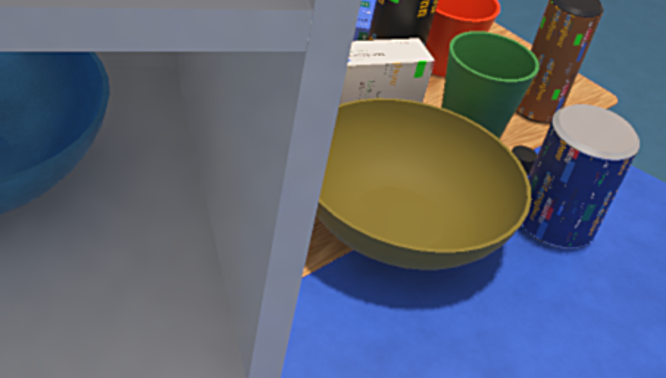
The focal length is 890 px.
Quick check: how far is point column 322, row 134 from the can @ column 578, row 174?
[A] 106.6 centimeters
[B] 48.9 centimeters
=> [B] 48.9 centimeters
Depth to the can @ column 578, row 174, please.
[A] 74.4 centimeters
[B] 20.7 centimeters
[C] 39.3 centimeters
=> [A] 74.4 centimeters
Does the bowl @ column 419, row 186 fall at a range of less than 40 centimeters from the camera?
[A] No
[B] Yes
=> [A] No
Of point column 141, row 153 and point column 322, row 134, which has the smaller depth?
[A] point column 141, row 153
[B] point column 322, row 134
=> [B] point column 322, row 134
